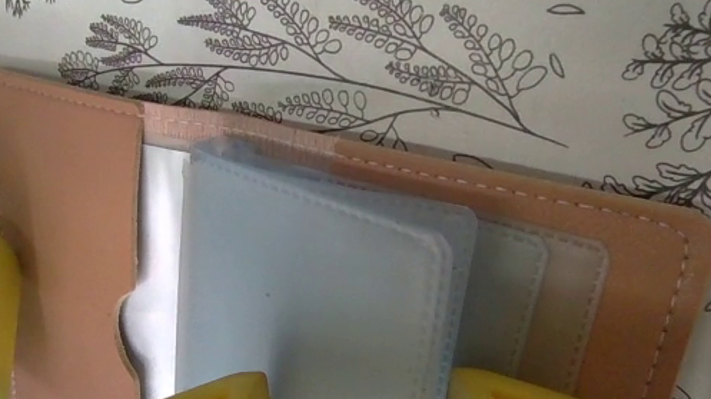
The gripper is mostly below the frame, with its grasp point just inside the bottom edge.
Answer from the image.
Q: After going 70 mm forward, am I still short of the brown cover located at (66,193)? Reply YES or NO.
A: NO
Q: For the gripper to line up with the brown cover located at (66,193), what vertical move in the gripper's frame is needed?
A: up by 16 mm
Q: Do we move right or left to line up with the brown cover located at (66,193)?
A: left
